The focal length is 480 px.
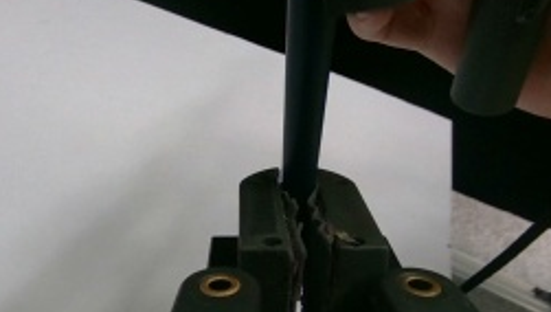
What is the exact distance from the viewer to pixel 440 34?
0.174 meters

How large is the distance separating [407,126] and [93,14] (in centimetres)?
32.4

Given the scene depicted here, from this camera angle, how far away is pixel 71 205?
0.263m

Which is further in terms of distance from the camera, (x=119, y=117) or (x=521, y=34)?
(x=119, y=117)

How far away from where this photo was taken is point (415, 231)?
0.334 meters

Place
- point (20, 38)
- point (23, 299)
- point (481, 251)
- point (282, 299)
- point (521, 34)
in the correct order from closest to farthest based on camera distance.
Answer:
point (282, 299) → point (521, 34) → point (23, 299) → point (20, 38) → point (481, 251)

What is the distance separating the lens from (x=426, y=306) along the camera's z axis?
0.068 metres

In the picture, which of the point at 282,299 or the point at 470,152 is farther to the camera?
the point at 470,152

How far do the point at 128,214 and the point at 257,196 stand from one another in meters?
0.193

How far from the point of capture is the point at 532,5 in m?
0.138

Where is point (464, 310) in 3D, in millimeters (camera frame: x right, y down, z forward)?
(27, 22, 68)

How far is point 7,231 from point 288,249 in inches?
8.34

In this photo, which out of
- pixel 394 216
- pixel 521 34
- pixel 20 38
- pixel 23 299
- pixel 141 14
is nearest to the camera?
pixel 521 34

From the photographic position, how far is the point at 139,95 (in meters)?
0.377

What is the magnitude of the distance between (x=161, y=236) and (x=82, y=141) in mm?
96

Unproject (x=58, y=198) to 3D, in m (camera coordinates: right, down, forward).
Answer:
(-0.125, 0.024, 0.264)

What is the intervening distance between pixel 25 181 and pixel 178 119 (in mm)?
126

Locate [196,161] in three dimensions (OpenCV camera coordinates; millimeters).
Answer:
(-55, 4, 328)

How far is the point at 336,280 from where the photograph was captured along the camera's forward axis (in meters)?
0.080

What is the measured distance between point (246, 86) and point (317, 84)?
1.176 feet

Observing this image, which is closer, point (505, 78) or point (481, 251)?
point (505, 78)

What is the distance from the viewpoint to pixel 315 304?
0.280 feet

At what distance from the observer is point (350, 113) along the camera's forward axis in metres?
0.450
